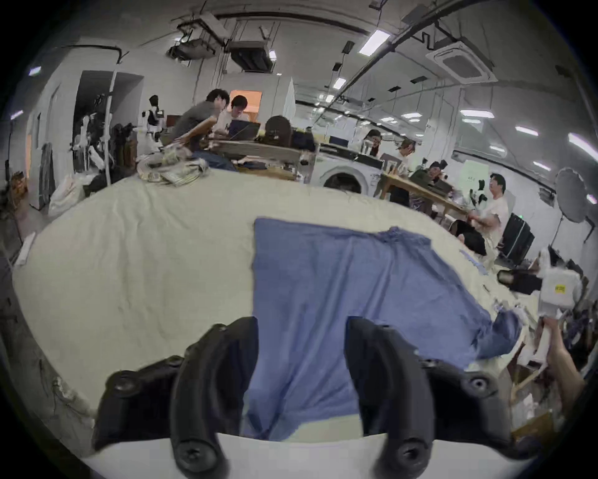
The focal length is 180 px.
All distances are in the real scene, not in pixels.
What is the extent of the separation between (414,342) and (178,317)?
0.365 meters

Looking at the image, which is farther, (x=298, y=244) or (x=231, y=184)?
(x=231, y=184)

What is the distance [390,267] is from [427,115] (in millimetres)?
7721

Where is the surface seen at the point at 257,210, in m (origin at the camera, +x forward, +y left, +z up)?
(0.533, 0.129, 0.092)

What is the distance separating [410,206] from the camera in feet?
6.816

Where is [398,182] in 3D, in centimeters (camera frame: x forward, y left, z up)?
(138.8, -89.8, 52.2)

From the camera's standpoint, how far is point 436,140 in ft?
14.289

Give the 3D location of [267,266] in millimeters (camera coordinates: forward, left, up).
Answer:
(323, 59, -49)

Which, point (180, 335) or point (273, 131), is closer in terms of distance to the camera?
point (180, 335)

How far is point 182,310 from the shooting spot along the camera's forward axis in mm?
202

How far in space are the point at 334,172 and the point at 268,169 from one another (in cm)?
84.7

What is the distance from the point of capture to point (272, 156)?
4.752ft

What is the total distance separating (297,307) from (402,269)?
304 mm

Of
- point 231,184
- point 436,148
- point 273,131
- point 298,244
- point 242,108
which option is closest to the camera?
point 298,244

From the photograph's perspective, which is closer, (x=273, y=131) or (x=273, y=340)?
(x=273, y=340)

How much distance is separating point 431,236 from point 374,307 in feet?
2.335

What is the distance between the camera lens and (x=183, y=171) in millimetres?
637

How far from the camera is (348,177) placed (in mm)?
1411

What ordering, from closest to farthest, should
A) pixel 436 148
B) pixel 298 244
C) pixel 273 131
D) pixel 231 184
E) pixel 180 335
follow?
1. pixel 180 335
2. pixel 298 244
3. pixel 231 184
4. pixel 273 131
5. pixel 436 148

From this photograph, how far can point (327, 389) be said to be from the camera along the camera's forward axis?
157mm

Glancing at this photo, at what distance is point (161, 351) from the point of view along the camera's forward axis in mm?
144

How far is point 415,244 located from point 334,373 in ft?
1.585

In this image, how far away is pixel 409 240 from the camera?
1.645 feet
